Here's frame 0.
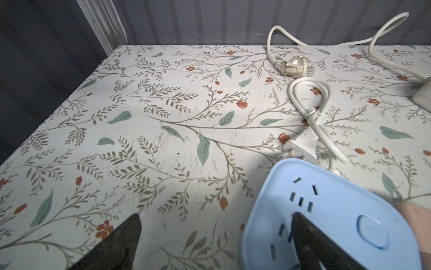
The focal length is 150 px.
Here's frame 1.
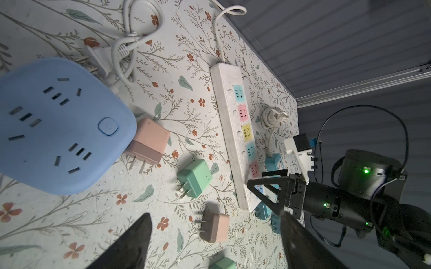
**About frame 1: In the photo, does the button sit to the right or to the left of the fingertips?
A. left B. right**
A

